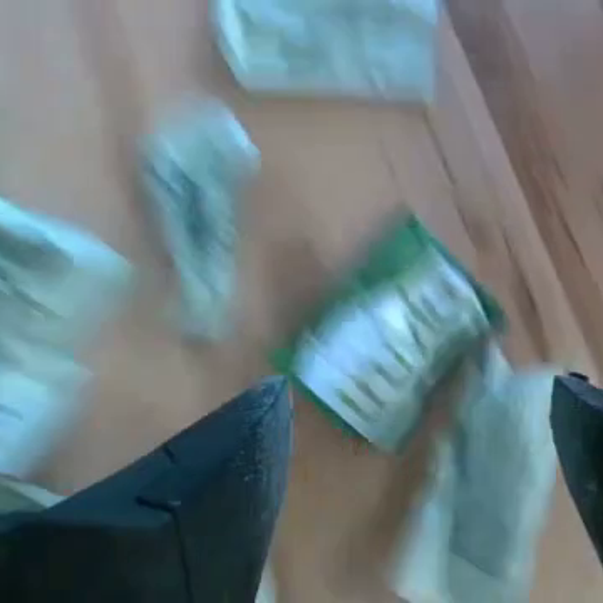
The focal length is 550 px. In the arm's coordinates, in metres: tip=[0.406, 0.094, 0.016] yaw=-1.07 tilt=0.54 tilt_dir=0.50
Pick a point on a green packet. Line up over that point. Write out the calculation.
Green packet: at (386, 354)
Where the gripper would land: (420, 396)
Gap right in the picture ≈ -0.009 m
Gap up in the picture ≈ 0.009 m
Picture right, in the arm's axes = (cos(yaw), sin(yaw)) = (cos(-1.07), sin(-1.07)) = (0.480, -0.877)
Picture up, in the arm's axes = (-sin(yaw), cos(yaw)) = (0.877, 0.480)
Move = gap right * picture right + gap up * picture up = -0.009 * (0.480, -0.877) + 0.009 * (0.877, 0.480) = (0.004, 0.012) m
Goal = tip + move = (0.406, 0.094) + (0.004, 0.012) = (0.410, 0.106) m
Distance to move = sqrt(0.004^2 + 0.012^2) = 0.013 m
Lined up before the move (within 0.02 m)? 0.013 < 0.02, so yes
